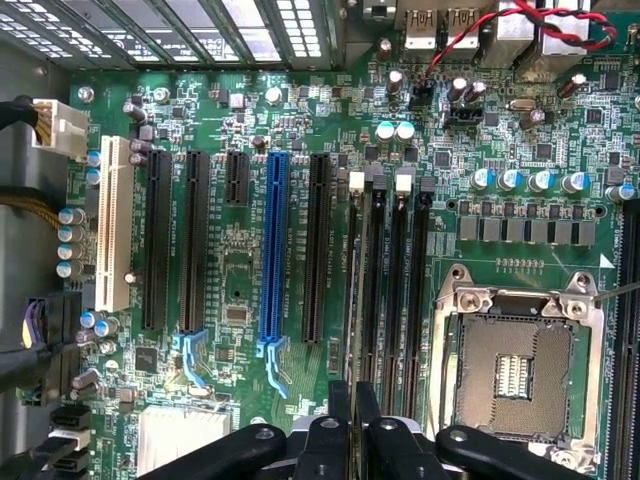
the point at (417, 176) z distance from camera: 19 centimetres
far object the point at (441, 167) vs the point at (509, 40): the point at (441, 167)
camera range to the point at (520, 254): 18 centimetres
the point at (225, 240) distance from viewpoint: 20 centimetres
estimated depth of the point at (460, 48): 17 centimetres
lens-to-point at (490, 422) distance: 19 centimetres
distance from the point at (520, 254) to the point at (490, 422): 8 centimetres
